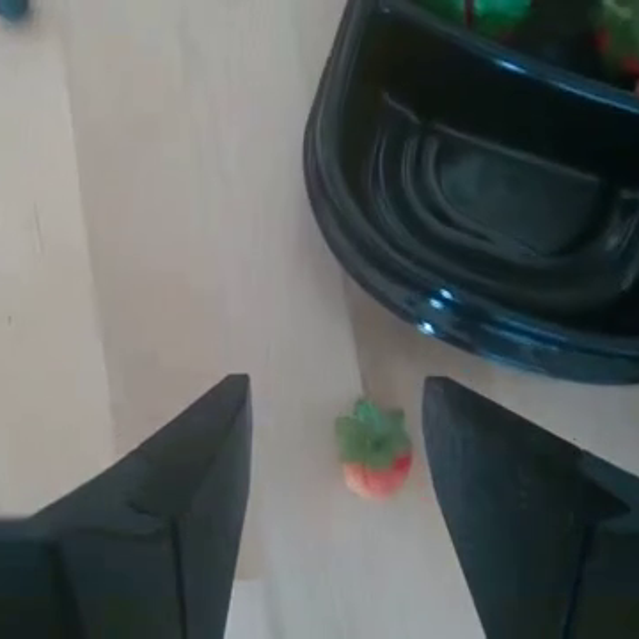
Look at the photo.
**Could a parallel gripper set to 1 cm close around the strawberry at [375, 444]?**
No.

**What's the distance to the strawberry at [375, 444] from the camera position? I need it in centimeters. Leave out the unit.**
19.4

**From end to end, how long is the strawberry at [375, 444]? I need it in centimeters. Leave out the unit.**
3.4

